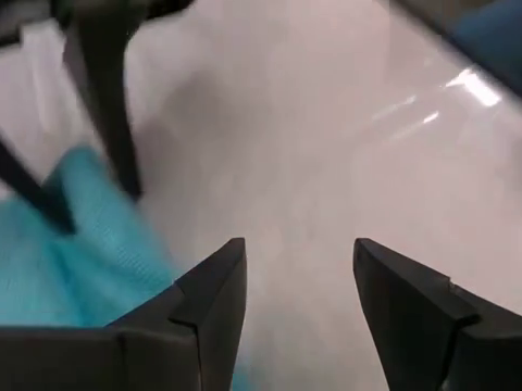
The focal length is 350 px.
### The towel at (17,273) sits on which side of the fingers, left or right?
Left

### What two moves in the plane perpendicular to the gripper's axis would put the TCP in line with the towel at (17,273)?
Left by 12.0 cm, down by 2.7 cm

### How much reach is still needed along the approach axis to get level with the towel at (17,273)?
3.4 cm

